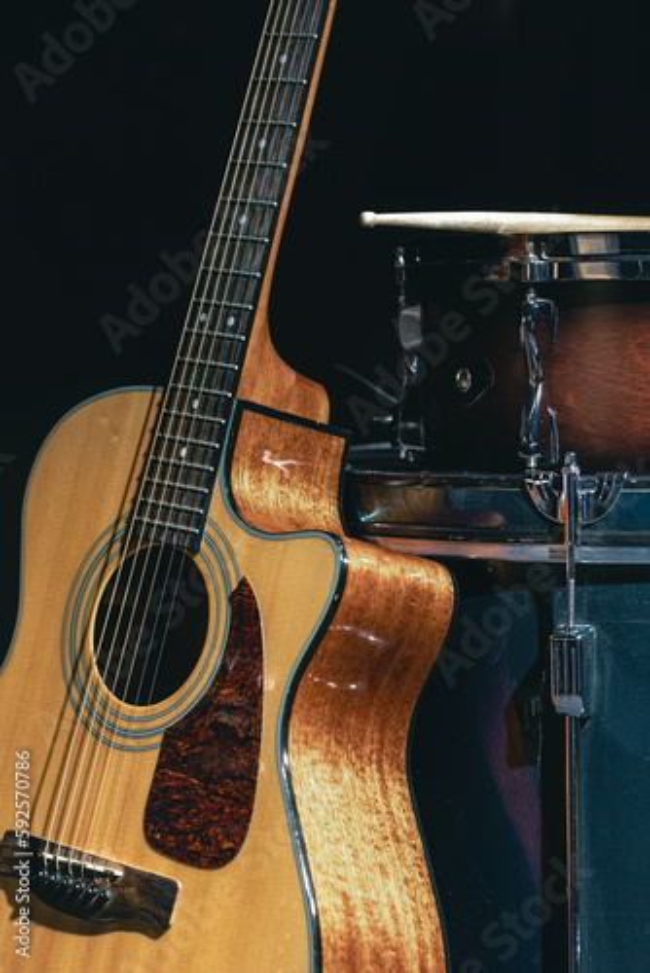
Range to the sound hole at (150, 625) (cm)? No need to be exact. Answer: 114 centimetres
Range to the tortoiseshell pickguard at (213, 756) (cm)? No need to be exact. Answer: 106 centimetres
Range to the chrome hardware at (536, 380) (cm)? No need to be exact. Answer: 109 centimetres
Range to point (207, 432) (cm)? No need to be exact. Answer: 113 centimetres
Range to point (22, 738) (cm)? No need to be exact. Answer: 115 centimetres
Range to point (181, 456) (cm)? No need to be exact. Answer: 113 centimetres
